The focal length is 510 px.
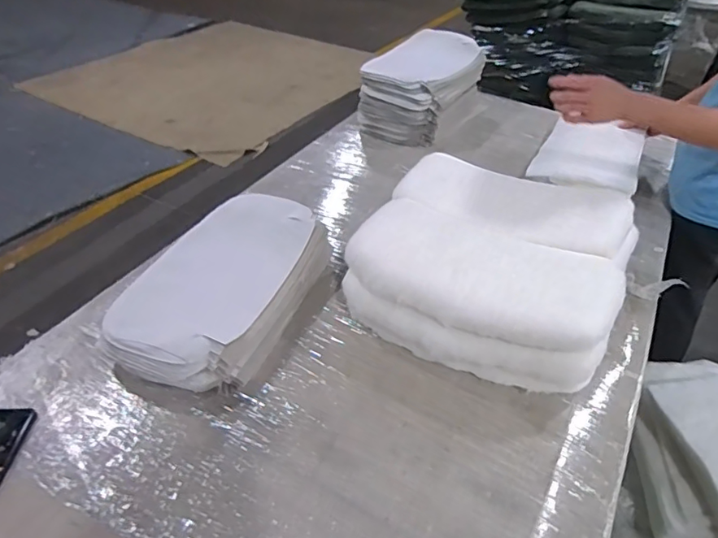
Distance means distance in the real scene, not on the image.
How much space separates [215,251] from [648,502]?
3.733 feet

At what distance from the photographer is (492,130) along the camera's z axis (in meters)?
1.621

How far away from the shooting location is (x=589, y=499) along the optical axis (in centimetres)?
73.4

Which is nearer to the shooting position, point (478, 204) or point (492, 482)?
point (492, 482)

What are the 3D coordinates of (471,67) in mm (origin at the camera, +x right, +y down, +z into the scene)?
(366, -657, 1634)

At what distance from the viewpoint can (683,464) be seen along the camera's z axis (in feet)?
3.619

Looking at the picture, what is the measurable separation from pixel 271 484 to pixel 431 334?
1.128 feet

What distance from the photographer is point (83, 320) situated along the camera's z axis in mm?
1005

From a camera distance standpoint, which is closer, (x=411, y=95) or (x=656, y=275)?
(x=656, y=275)

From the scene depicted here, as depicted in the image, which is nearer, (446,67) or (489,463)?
(489,463)

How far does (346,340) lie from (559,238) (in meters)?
0.431

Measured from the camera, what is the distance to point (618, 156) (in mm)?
1402

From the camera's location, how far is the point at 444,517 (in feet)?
2.335

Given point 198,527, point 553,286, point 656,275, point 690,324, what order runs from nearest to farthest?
point 198,527 → point 553,286 → point 656,275 → point 690,324

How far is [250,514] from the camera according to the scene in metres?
0.721

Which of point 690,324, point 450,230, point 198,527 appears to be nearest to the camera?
point 198,527

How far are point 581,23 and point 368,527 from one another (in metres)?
2.317

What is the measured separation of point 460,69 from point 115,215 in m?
1.851

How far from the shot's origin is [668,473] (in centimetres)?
113.0

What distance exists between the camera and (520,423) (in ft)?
2.718

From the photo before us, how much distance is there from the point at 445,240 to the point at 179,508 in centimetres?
60.3

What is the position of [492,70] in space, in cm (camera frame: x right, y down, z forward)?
(66.3, -98.7, 249.2)

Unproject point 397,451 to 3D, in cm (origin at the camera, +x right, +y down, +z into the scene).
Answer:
(6.1, 28.5, 79.0)
